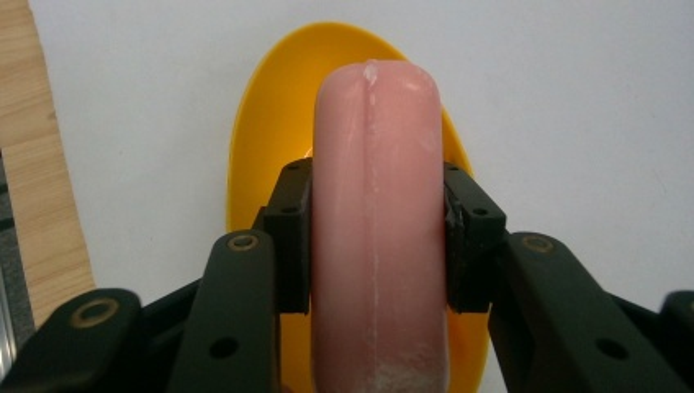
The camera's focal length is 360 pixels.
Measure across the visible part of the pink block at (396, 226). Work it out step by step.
True size ≈ 2.7 cm
Edges: (314, 229), (443, 225)
Size in the image = √((443 - 314)² + (229 - 225)²) = 129 px
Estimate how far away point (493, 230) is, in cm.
7.0
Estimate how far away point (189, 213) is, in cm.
15.7
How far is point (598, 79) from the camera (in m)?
0.17
